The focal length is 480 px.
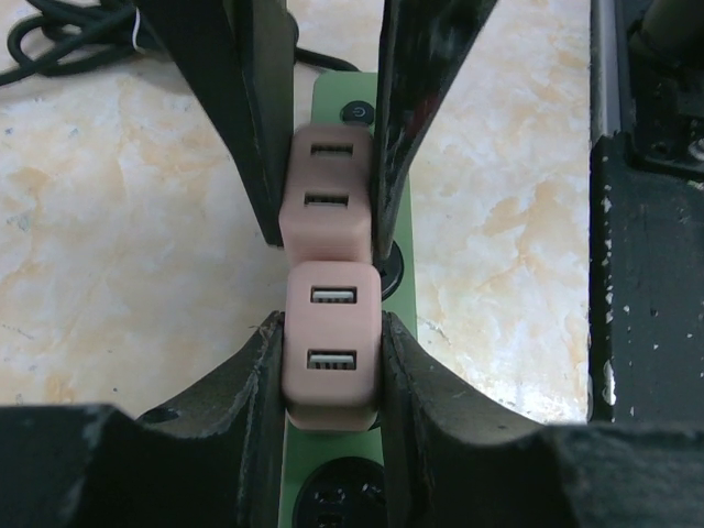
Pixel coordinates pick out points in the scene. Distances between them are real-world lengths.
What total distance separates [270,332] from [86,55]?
0.797 feet

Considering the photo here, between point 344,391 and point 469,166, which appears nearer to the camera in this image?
point 344,391

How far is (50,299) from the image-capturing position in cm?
20.1

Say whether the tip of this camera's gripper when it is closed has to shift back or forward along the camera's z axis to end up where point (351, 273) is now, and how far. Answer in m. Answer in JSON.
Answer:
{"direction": "back", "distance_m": 0.019}

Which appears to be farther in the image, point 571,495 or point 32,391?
point 32,391

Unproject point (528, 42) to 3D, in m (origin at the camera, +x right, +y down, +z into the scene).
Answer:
(0.113, -0.143, 0.308)

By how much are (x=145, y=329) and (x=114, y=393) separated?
0.092 ft

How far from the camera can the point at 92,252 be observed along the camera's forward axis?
0.213 meters

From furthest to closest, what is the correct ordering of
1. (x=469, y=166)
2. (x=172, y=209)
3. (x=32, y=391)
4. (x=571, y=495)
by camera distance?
(x=469, y=166) → (x=172, y=209) → (x=32, y=391) → (x=571, y=495)

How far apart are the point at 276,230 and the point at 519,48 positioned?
24.6 cm

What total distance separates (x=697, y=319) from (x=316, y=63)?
0.237 m

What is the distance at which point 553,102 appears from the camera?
28.2 centimetres

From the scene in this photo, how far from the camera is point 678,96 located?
0.902 feet

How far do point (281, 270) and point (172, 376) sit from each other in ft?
0.213

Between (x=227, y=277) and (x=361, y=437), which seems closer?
(x=361, y=437)

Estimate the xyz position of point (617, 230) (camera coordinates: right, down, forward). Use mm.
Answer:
(131, -17, 239)

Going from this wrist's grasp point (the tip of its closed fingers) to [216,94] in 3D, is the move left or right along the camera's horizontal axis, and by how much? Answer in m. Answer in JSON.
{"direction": "left", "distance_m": 0.023}

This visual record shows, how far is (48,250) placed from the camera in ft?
0.697

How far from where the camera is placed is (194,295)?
0.207 m

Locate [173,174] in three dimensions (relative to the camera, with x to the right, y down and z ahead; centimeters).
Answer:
(-9.1, -4.6, 23.8)

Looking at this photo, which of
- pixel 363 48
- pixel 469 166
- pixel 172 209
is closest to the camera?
pixel 172 209

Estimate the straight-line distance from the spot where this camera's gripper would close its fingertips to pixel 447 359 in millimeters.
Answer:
73

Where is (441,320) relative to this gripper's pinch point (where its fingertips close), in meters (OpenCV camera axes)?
(0.045, 0.006, 0.061)

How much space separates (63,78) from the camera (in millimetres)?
265

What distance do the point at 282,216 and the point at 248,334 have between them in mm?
87

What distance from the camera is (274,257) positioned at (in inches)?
8.63

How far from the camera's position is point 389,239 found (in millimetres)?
138
